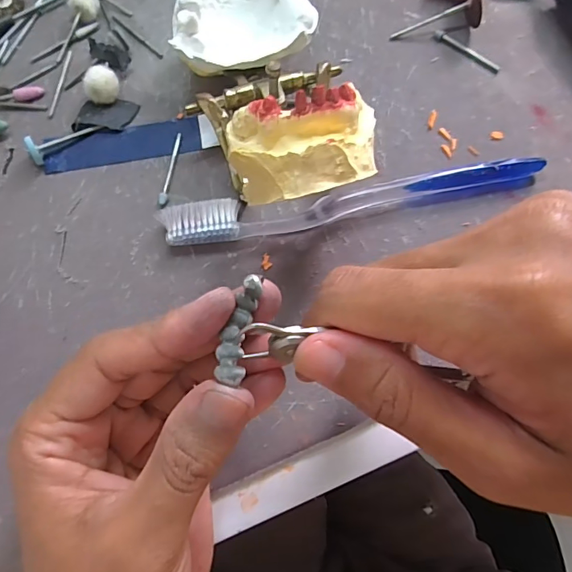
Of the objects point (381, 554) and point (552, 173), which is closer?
point (552, 173)

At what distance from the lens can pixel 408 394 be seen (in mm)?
117

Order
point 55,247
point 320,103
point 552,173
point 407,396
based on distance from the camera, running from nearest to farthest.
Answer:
1. point 407,396
2. point 320,103
3. point 55,247
4. point 552,173

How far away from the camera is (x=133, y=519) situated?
0.394ft

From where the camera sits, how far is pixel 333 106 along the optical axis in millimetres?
157

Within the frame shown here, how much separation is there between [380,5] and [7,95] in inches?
8.68

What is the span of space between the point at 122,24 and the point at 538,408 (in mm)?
282

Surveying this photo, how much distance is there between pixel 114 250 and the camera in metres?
0.219

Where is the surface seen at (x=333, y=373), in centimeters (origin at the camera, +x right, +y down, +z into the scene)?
(1.3, 2.4, 12.3)

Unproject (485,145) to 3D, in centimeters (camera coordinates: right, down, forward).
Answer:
(10.4, -7.3, 24.6)

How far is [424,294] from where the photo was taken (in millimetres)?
109

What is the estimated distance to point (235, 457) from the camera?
0.193 m

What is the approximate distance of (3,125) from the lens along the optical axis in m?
0.231

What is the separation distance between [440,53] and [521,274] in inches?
8.29

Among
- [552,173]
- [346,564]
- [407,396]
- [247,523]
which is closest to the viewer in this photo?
[407,396]

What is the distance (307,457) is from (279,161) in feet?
0.413

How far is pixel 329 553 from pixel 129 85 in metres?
0.410

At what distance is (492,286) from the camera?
0.333 feet

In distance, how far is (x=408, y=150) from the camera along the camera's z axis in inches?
9.60

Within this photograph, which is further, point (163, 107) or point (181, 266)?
point (163, 107)

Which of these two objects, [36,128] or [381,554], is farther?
[381,554]

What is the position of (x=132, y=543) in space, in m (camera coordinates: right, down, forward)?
(-0.042, 0.071, 0.118)

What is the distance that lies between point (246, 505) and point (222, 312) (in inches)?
4.25
